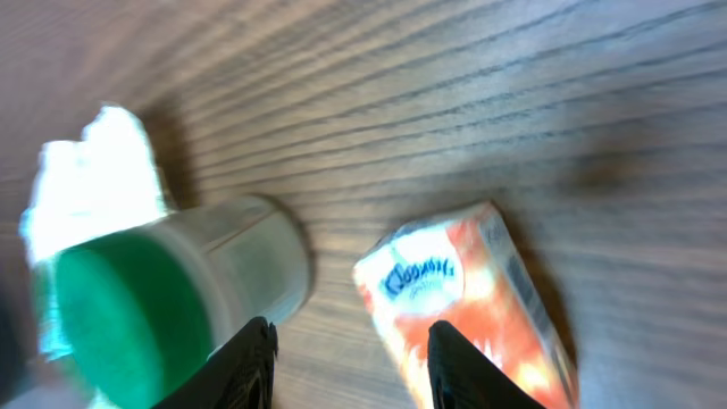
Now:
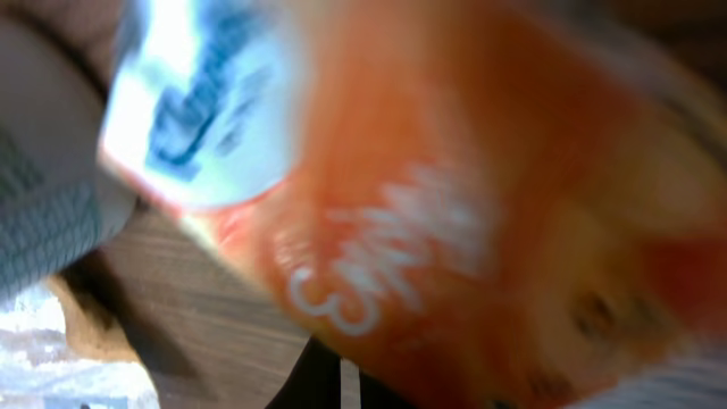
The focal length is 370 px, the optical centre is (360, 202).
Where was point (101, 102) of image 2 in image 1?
[303, 250]
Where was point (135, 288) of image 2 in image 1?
hidden
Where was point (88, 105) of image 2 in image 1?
[300, 252]
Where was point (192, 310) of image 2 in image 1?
[303, 375]
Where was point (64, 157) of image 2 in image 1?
[291, 280]
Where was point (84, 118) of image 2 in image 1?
[299, 260]
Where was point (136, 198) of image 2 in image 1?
[299, 300]
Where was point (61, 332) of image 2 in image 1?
hidden
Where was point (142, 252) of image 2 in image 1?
[282, 331]
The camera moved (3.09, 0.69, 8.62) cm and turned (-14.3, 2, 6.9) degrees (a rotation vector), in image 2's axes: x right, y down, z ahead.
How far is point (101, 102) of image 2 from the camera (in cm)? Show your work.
Match in image 1: (303, 250)
Lens distortion: small
With the camera's turn undone = (303, 250) rotated by (14.3, -2, -6.9) degrees = (291, 165)
Shift in x = 291 - 101 = 190 px
Pixels from centre = 291 - 360 = -69 px
Depth = (focal length * move right - pixels from centre * move ahead) / shift = (370 * 3.09 - (-69) * 8.62) / 190 = (1143.3 - (-594.78)) / 190 = 1738.08 / 190 = 9.1 cm
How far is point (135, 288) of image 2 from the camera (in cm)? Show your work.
Match in image 1: hidden, so can't triangulate
Depth by eye: about 14.4 cm
